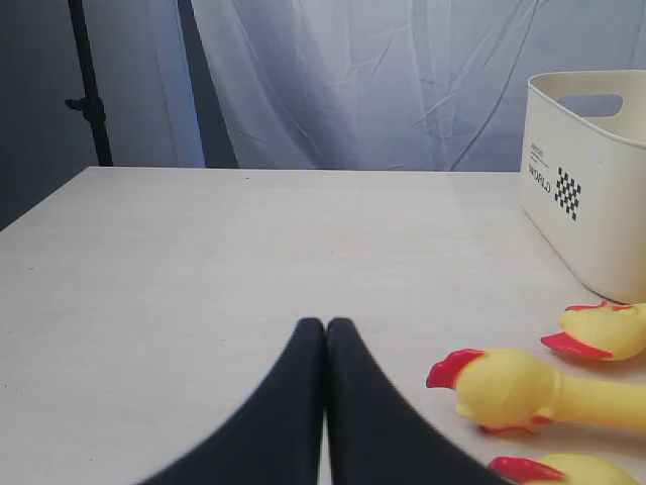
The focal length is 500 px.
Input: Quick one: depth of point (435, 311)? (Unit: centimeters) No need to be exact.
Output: 43
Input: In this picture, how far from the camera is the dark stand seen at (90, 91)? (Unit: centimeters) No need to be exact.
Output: 76
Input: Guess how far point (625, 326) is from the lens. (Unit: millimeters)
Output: 349
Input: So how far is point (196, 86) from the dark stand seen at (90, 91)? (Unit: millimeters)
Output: 264
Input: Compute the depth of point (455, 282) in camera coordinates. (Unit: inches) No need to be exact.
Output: 18
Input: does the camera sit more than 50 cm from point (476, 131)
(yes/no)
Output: yes
